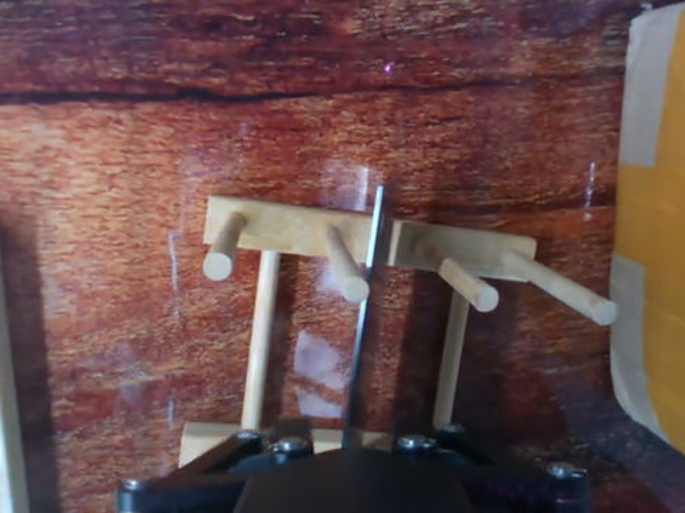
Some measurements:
Along the camera's viewing axis, the point at 84,463 is 31.3 centimeters out.
Along the camera's viewing axis, the point at 336,346 is 32.0 centimeters out.
Along the camera's viewing axis, the point at 233,208 is 29.1 centimeters out.
